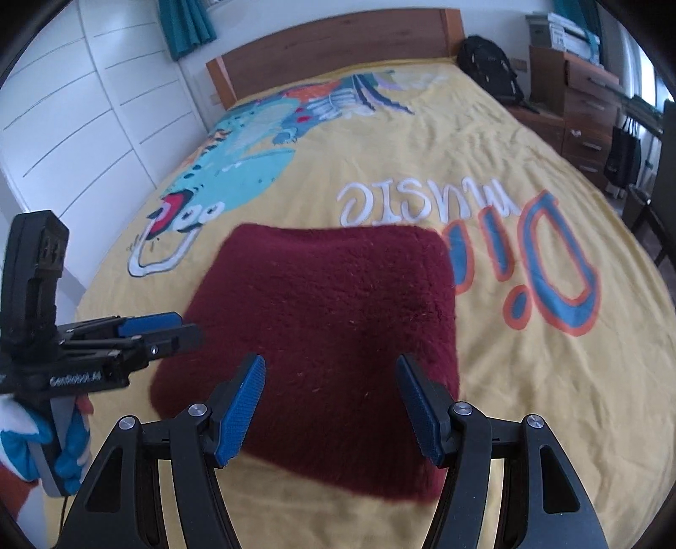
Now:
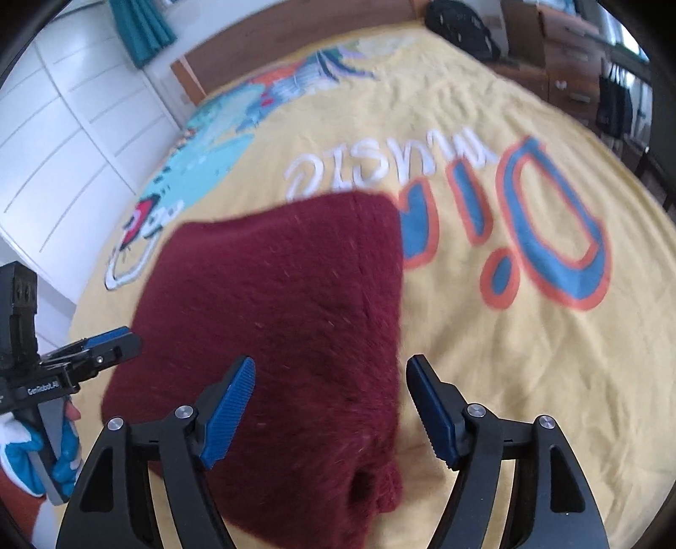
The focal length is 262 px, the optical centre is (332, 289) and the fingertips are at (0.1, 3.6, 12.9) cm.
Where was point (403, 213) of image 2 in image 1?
[448, 248]
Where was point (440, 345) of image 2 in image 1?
[475, 352]
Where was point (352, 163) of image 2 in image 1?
[400, 198]
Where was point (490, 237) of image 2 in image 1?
[512, 276]
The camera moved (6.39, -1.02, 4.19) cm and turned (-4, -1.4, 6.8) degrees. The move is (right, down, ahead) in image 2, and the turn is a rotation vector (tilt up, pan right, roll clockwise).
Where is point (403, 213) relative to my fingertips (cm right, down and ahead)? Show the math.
In image 1: (448, 248)
Lens distortion: too large to triangulate
Depth by eye ≈ 22.3 cm
Right of the camera ≈ 6.4 cm
Down from the camera ≈ -6.9 cm
From the fingertips = (right, down, depth) − fingertips = (6.4, -6.9, 22.3) − (0.1, 3.6, 12.9) = (6.3, -10.5, 9.4) cm
Between the fingers? no
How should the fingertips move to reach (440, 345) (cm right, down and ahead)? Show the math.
In image 1: (475, 352)
Lens distortion: too large to triangulate
Depth by eye ≈ 15.5 cm
Right of the camera ≈ 7.0 cm
Down from the camera ≈ 3.6 cm
From the fingertips = (right, down, depth) − fingertips = (7.0, 3.6, 15.5) − (0.1, 3.6, 12.9) = (6.9, 0.0, 2.6) cm
Between the fingers? no
